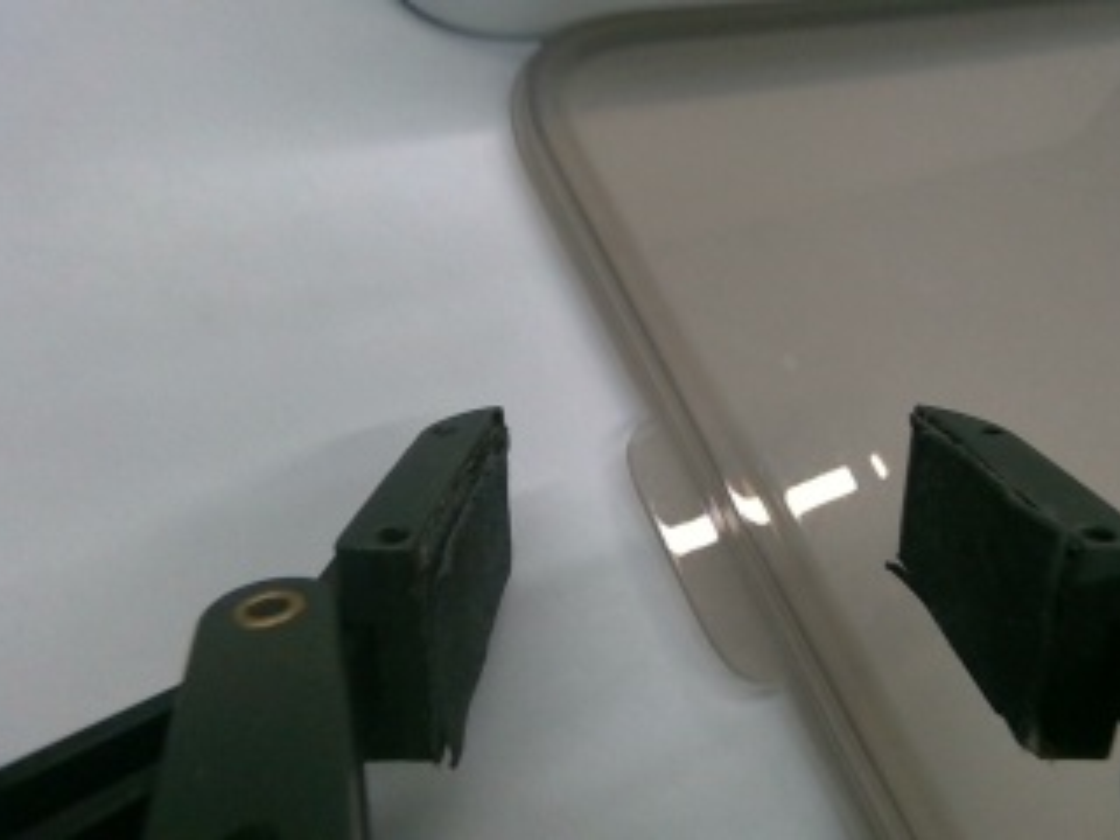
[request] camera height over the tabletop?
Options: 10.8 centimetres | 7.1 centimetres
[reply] 10.8 centimetres
